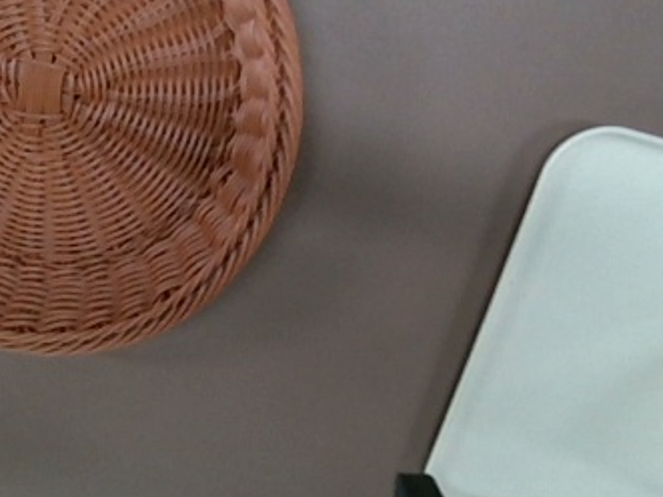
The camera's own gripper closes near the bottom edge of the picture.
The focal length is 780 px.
Q: I need to line up with the tray @ (651, 251). How far sideways (centimetres)?
A: right by 25.4 centimetres
Q: Would a 40 centimetres advance of the TCP along its approach vector fall short of the tray @ (651, 251)?
A: nope
